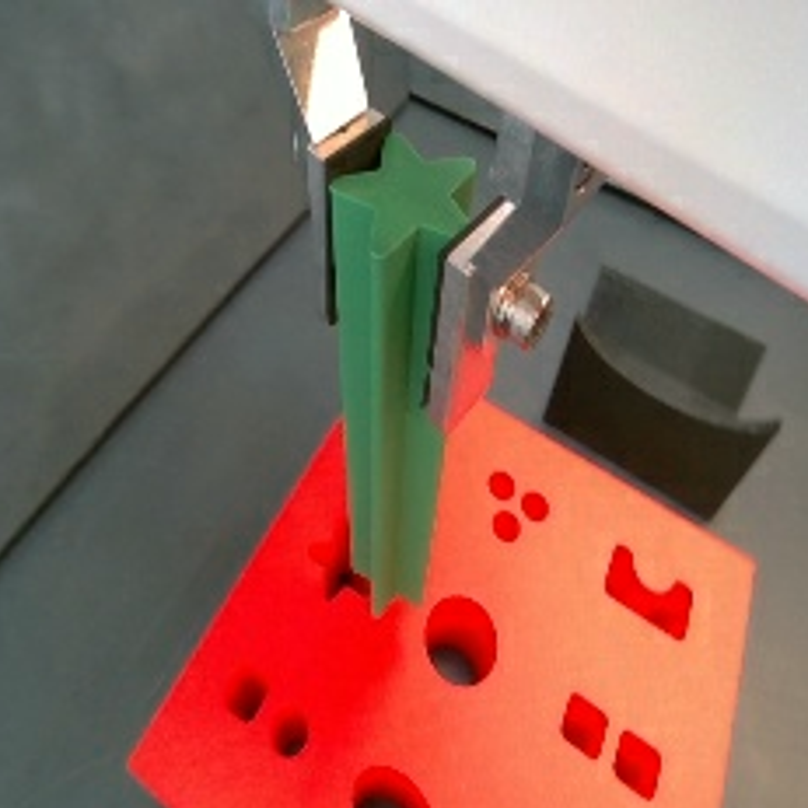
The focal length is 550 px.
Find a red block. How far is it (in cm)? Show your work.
Position in the image: (571, 736)
Edge pixels: (201, 650), (739, 650)
Size in pixels = 739 − 201 = 538 px
Physical size ≈ 26.1 cm
Depth = focal length × physical size ÷ size in pixels = 550 × 26.1 ÷ 538 = 26.7 cm
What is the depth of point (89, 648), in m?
0.311
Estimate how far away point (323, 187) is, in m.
0.128
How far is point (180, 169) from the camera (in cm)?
40.7
